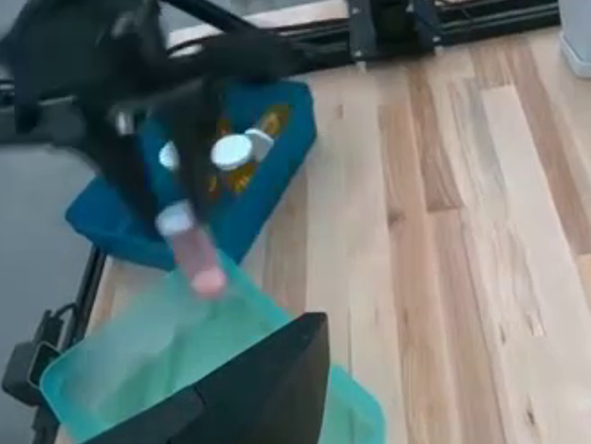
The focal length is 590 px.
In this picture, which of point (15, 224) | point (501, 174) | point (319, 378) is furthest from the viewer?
point (15, 224)

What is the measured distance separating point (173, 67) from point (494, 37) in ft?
1.885

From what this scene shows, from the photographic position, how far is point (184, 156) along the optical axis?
1.214ft

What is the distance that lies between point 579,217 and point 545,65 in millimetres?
259

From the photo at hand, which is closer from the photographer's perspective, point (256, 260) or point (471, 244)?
point (471, 244)

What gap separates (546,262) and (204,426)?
529 mm

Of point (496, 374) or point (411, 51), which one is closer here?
point (496, 374)

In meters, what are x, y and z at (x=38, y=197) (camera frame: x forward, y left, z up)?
(2.278, 0.892, 0.085)

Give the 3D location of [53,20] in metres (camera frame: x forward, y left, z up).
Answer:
(0.345, 0.128, 0.108)

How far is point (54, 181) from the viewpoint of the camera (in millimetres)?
2316

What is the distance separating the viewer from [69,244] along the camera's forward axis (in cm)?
207.3

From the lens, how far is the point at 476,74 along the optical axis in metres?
0.741

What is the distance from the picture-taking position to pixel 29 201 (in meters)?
2.284

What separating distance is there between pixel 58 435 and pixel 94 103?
34.8 centimetres

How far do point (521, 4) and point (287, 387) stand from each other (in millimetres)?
848

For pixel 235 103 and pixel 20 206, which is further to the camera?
pixel 20 206

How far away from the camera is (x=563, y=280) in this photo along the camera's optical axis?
0.514 m

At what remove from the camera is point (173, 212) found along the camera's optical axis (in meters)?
0.390

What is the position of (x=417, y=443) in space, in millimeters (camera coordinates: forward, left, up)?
(467, -100, -182)

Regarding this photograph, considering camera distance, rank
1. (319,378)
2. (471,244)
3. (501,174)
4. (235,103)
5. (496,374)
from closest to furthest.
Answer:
(319,378) < (496,374) < (471,244) < (501,174) < (235,103)

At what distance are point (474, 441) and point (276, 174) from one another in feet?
1.181

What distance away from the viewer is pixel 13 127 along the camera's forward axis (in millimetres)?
372

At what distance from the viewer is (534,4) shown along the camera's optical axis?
788 mm
